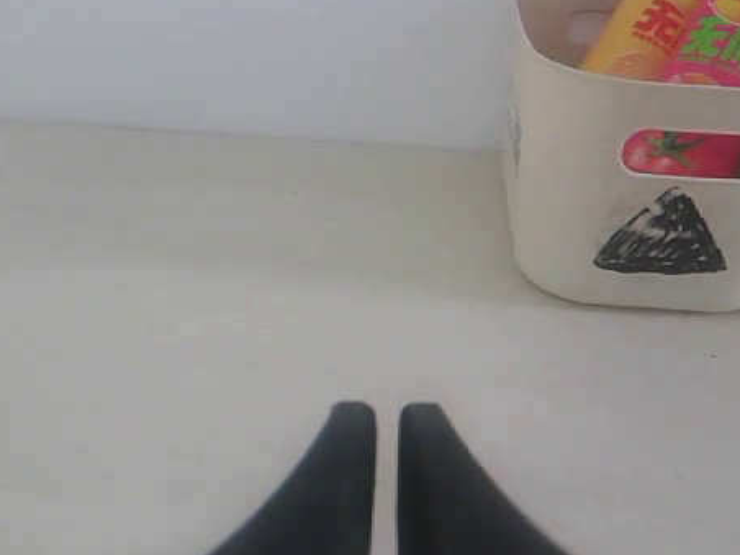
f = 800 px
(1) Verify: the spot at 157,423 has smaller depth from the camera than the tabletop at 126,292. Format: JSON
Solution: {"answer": true}
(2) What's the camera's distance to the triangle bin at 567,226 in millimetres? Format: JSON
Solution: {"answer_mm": 448}
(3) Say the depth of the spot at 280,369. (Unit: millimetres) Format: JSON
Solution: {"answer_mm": 418}
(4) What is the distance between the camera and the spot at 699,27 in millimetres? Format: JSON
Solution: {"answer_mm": 468}
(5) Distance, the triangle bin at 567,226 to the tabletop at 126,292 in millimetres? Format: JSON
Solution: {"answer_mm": 255}
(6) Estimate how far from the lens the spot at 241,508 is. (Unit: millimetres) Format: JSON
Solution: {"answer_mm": 342}
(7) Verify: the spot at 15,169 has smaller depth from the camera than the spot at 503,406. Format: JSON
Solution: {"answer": false}
